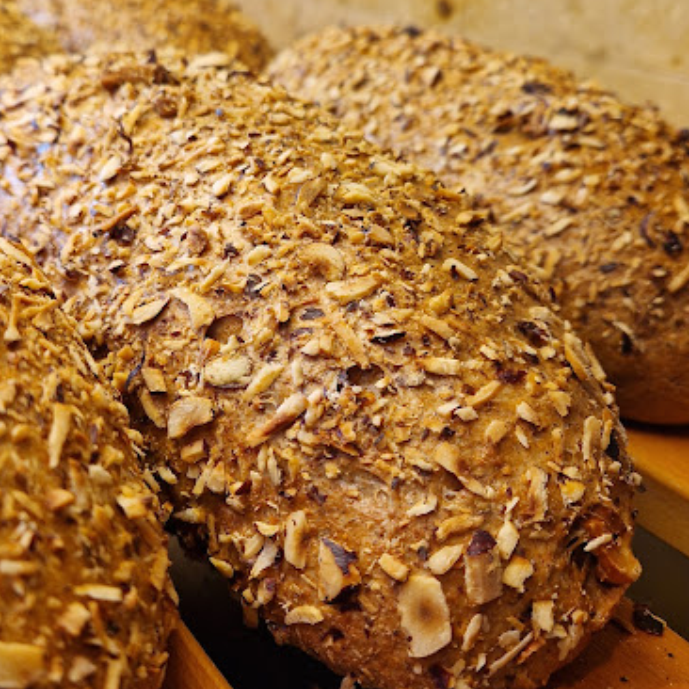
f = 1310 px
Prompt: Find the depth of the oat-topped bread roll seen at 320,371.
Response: 11.5 in.

